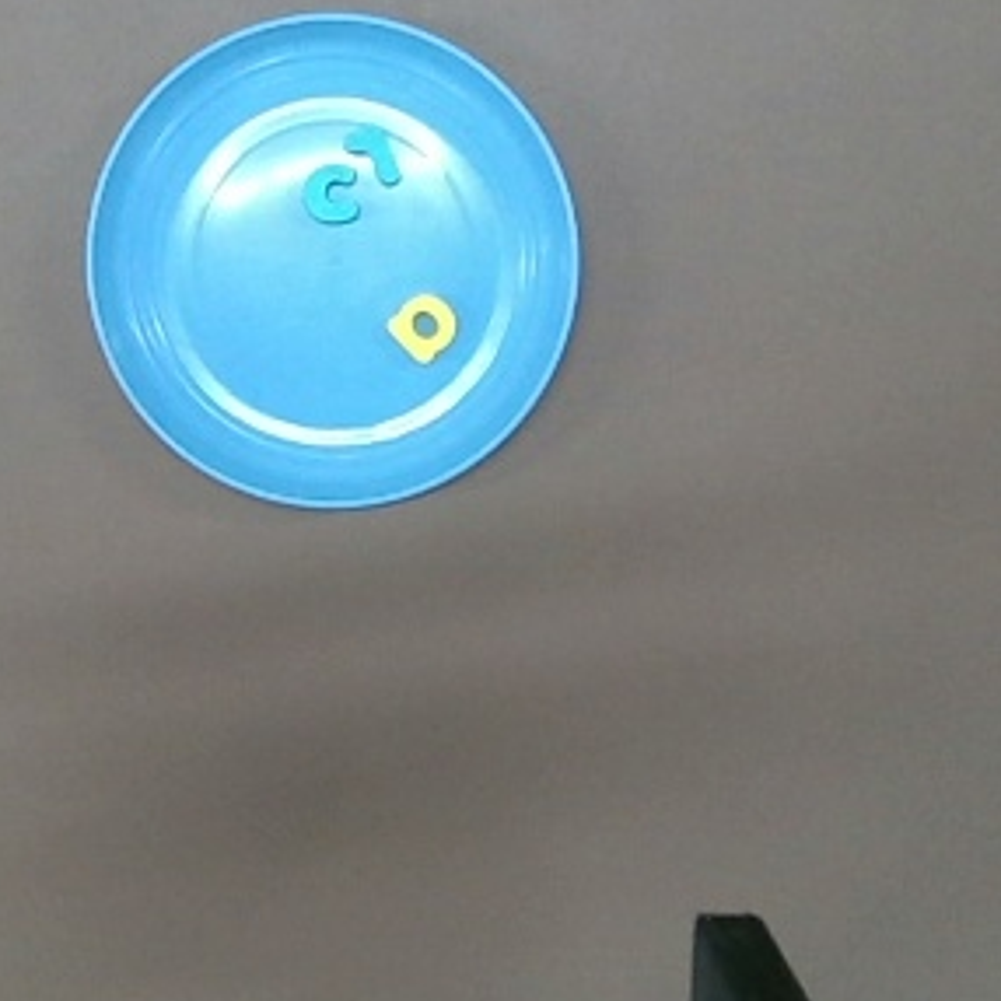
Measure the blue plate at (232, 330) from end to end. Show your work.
Actual span ≈ 19.8 cm
Endpoints: (334, 15), (334, 509)
Span in pixels = 509 − 15 = 494 px
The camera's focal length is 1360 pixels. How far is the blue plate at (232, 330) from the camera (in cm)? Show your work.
Distance = focal length × actual span ÷ span in pixels = 1360 × 19.8 ÷ 494 = 54.5 cm
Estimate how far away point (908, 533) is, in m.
0.58
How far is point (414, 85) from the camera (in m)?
0.55
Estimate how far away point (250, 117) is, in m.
0.55
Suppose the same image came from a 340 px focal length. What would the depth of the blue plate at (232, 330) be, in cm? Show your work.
Distance = focal length × actual span ÷ span in pixels = 340 × 19.8 ÷ 494 = 13.6 cm
